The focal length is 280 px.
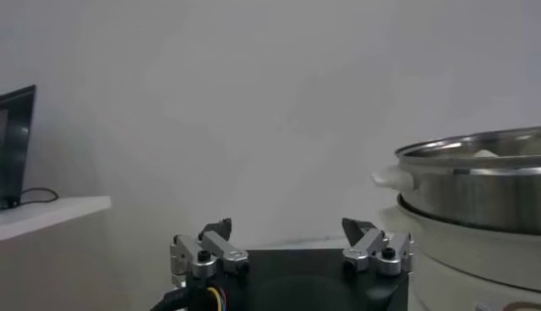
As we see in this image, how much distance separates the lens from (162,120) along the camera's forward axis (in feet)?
2.27

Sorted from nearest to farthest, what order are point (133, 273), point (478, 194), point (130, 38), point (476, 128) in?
1. point (478, 194)
2. point (476, 128)
3. point (130, 38)
4. point (133, 273)

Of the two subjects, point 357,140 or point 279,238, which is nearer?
point 357,140

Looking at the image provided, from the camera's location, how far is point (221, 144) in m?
0.68

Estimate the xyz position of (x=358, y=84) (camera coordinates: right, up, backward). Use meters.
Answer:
(0.196, 0.167, -0.632)

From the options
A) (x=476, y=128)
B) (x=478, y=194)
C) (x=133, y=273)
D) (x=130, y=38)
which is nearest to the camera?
(x=478, y=194)

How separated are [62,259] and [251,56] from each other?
0.76m

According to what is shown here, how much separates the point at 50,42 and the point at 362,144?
817mm

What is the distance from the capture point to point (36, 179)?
2.447ft

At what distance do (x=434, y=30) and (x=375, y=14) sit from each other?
13.2 centimetres

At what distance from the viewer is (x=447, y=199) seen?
0.955ft

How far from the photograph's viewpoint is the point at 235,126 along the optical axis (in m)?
0.67

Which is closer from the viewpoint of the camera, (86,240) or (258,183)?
(258,183)

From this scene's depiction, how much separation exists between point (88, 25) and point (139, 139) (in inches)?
12.05

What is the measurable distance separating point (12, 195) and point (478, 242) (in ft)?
2.40

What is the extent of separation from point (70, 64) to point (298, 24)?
1.906 feet

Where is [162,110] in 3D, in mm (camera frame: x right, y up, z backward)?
(-274, 119, -687)

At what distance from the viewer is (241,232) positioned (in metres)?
0.71

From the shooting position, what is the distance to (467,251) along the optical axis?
0.28 metres

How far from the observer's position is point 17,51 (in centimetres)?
70.9

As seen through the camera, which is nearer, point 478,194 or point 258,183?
point 478,194

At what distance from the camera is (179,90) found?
67.7 centimetres

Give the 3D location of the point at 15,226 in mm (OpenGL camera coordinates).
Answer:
(-325, -85, -347)
